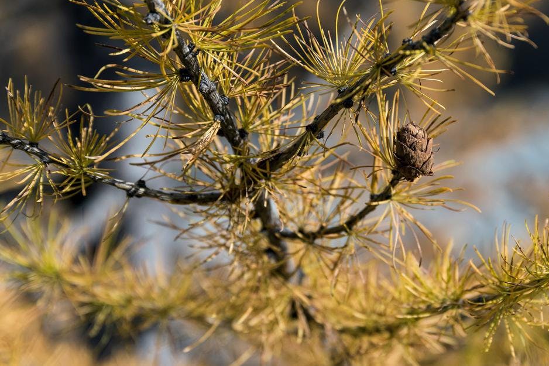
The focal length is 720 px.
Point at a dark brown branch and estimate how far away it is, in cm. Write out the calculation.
Location: (362, 87)
Edges: (263, 170), (467, 3)
Span in pixels = √((467 - 263)² + (170 - 3)²) = 264 px
Physical span ≈ 10.9 cm
Distance from the camera = focal length × physical span / span in pixels = 720 × 10.9 / 264 = 29.7 cm
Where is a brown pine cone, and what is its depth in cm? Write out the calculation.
Location: (413, 152)
Edges: (410, 122), (415, 178)
Span in pixels = √((415 - 410)² + (178 - 122)²) = 56 px
Physical span ≈ 2.4 cm
Distance from the camera = focal length × physical span / span in pixels = 720 × 2.4 / 56 = 30.9 cm
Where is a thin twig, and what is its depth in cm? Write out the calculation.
Location: (352, 218)
Edges: (287, 238), (401, 177)
Span in pixels = √((401 - 287)² + (238 - 177)²) = 129 px
Physical span ≈ 6.6 cm
Distance from the camera = focal length × physical span / span in pixels = 720 × 6.6 / 129 = 36.8 cm
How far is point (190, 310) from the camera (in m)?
0.484
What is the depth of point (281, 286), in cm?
44.3
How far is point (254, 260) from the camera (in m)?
0.422
